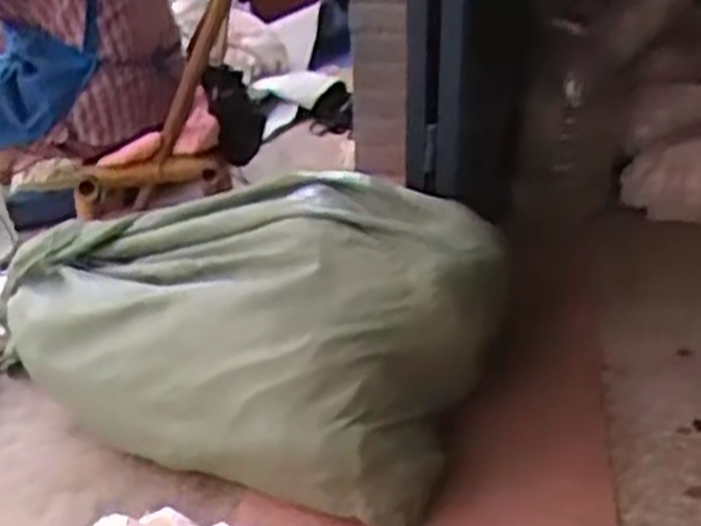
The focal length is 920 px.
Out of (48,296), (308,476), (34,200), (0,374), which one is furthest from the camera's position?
(34,200)

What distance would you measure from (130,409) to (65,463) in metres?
0.188

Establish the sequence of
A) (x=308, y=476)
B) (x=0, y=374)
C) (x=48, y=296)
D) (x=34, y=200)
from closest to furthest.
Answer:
(x=308, y=476) → (x=48, y=296) → (x=0, y=374) → (x=34, y=200)

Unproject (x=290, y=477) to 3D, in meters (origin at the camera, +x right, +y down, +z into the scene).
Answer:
(-0.080, 0.287, 1.226)

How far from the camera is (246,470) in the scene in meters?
1.239

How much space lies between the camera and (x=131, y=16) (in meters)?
1.737

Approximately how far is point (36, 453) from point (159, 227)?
43.2 cm

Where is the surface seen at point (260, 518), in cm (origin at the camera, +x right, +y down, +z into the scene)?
(-13.1, 37.2, 133.4)

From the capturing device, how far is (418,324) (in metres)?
1.229

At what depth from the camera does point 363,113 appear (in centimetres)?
235.4

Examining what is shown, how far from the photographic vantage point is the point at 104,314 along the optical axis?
131.1cm

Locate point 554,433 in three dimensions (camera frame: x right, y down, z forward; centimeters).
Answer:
(30.9, 25.9, 139.9)

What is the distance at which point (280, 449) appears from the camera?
47.15 inches

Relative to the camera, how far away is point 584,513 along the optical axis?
1.290m

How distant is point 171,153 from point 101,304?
1.706 ft

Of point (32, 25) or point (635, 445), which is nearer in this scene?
point (635, 445)

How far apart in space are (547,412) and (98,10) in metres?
1.047

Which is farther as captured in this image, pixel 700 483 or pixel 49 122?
pixel 49 122

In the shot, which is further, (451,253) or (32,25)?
(32,25)

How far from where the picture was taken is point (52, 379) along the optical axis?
1379mm

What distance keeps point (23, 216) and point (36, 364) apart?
106.8cm

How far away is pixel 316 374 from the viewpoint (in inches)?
46.43

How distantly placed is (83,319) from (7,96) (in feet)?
1.927
